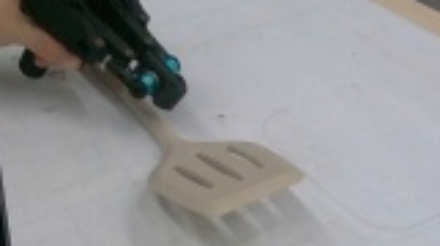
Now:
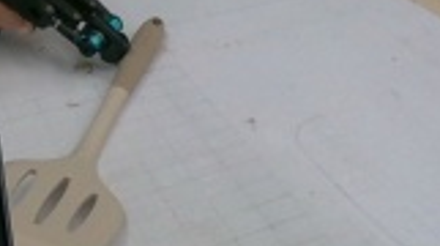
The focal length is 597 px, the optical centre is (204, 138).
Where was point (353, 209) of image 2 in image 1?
[320, 192]
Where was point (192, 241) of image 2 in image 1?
[169, 230]
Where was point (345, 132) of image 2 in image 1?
[310, 123]
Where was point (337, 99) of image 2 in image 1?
[301, 93]
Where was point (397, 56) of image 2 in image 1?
[357, 51]
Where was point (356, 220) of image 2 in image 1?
[323, 202]
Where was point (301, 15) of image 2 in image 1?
[265, 16]
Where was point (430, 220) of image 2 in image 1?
[391, 199]
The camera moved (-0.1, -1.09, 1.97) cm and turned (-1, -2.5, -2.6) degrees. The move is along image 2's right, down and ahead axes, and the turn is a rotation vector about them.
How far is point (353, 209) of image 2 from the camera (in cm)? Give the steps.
Same point in image 1: (320, 192)
Lens distortion: small
Without the rotation = (320, 192) rotated by (1, 2.5, 2.6) degrees = (345, 188)
Shift in y = 188 - 209 = -21 px
Pixels from centre = 188 - 138 = 50 px
Depth = (focal length * move down - pixels from centre * move ahead) / shift = (597 * (-1.09) - 50 * 1.97) / (-21) = (-650.73 - 98.5) / (-21) = -749.23 / (-21) = 35.7 cm
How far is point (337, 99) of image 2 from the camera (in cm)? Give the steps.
Same point in image 1: (301, 93)
Lens distortion: small
Without the rotation = (301, 93) rotated by (1, 2.5, 2.6) degrees = (330, 87)
Shift in y = 87 - 99 = -12 px
Pixels from centre = 87 - 138 = -51 px
Depth = (focal length * move down - pixels from centre * move ahead) / shift = (597 * (-1.09) - (-51) * 1.97) / (-12) = (-650.73 - (-100.47)) / (-12) = -550.26 / (-12) = 45.9 cm
